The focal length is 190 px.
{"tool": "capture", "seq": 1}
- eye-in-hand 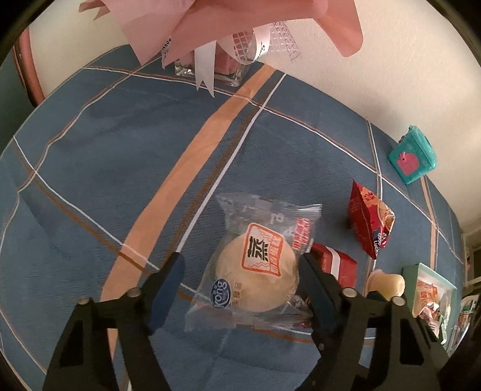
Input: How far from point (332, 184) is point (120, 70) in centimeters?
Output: Somewhere around 39.5 centimeters.
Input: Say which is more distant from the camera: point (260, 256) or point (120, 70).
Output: I'd go with point (120, 70).
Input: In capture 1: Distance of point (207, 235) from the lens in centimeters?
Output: Maybe 14.5 centimeters.
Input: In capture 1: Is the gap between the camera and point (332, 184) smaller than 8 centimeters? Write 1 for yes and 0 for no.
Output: 0
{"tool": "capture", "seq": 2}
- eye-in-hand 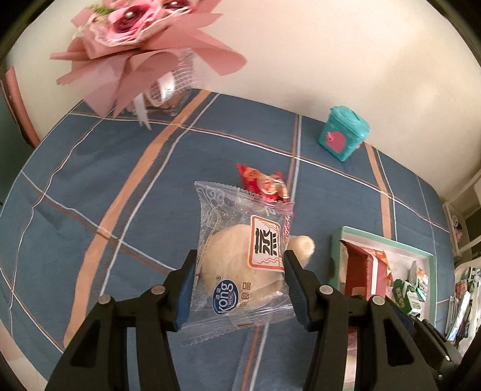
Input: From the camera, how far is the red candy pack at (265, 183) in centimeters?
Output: Approximately 21.2 centimeters.
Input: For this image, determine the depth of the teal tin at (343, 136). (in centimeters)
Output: 29.5 centimeters from the camera.
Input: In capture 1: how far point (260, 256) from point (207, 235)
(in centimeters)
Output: That's roughly 6.1 centimeters.
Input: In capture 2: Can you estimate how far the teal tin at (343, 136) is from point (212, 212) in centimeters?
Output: Approximately 30.3 centimeters.
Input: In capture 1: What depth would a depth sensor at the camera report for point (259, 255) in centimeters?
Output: The depth is 9.7 centimeters.
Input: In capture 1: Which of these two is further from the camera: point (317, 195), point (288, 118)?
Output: Point (288, 118) is more distant.
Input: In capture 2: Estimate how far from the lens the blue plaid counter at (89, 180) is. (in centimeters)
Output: The blue plaid counter at (89, 180) sits about 23.1 centimeters away.
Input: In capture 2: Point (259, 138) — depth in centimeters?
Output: That's 32.1 centimeters.
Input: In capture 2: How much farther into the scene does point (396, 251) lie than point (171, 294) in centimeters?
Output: I'd say 16.4 centimeters.
